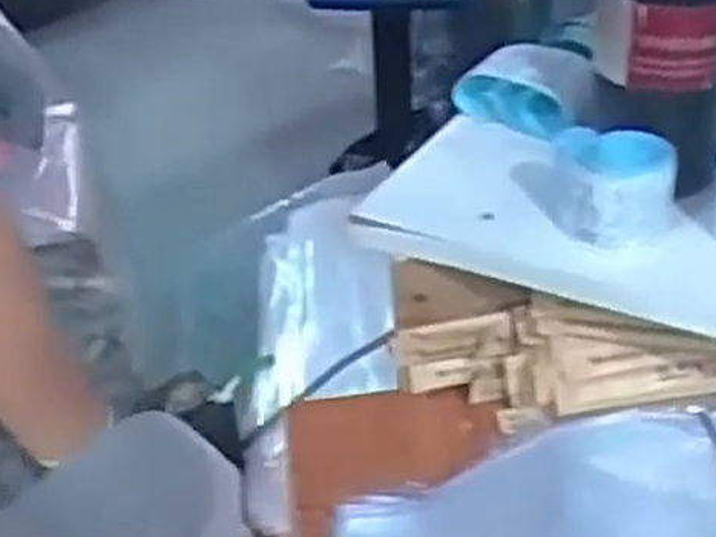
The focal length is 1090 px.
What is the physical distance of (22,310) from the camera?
77.7cm

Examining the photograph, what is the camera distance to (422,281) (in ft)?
2.19

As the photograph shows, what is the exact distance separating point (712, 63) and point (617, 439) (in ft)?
0.74

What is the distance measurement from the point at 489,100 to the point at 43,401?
0.38 meters

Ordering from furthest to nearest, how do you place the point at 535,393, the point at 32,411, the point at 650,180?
the point at 32,411 → the point at 535,393 → the point at 650,180

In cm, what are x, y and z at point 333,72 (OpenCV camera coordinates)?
(-4.3, -39.3, 224.7)

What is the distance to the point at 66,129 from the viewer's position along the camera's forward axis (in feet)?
3.48

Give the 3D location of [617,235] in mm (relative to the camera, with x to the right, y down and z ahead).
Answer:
(147, -19, 607)

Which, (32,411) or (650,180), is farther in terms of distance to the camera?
(32,411)

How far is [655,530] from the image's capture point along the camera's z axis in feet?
1.78

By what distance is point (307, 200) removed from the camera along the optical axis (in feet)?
4.08

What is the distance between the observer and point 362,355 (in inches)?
36.26

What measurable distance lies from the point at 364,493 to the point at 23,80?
51.7 centimetres

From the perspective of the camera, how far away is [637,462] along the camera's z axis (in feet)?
1.88

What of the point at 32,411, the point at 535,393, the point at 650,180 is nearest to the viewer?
the point at 650,180

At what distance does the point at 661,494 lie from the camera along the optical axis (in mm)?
561

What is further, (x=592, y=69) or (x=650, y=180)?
(x=592, y=69)

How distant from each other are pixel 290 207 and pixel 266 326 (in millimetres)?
136

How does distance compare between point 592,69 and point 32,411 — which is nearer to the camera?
point 592,69

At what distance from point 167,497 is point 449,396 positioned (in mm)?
214

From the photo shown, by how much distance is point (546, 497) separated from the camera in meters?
0.57

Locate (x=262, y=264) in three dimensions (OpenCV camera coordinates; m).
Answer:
(-0.105, -0.003, 1.280)

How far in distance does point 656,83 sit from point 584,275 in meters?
0.12
